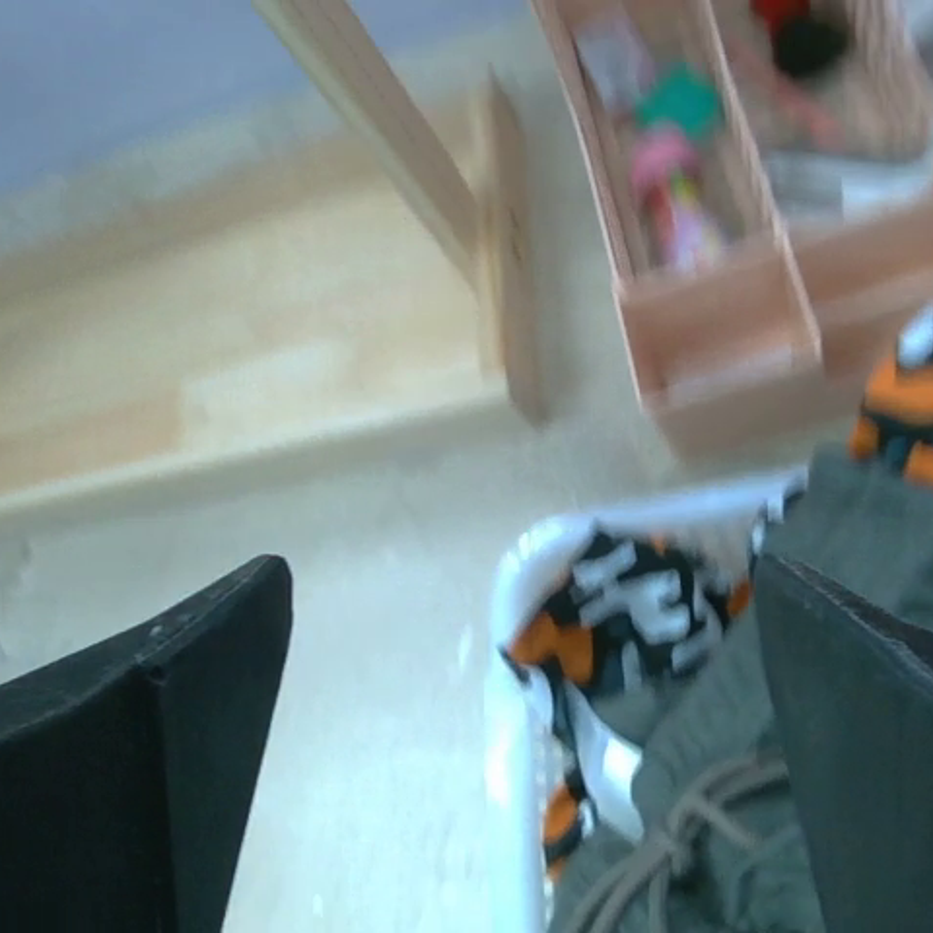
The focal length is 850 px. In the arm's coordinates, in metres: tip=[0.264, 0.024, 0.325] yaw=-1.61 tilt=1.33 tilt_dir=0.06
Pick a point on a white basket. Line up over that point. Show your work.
White basket: pixel (706, 516)
Spot straight below the gripper: (704, 706)
Error right in the picture ≈ 0.003 m
Error up in the picture ≈ 0.080 m
Picture right, in the arm's axes = (cos(yaw), sin(yaw)) = (cos(-1.61), sin(-1.61)) = (-0.039, -0.999)
Picture up, in the arm's axes = (-sin(yaw), cos(yaw)) = (0.999, -0.039)
Move = error right × picture right + error up × picture up = 0.003 × (-0.039, -0.999) + 0.080 × (0.999, -0.039) = (0.080, -0.006) m
New position = tip + move = (0.264, 0.024) + (0.080, -0.006) = (0.344, 0.018) m
Distance to move = √(0.080² + (-0.006)²) = 0.080 m
Lined up already (within 0.02 m)? 0.080 ≥ 0.02, so no
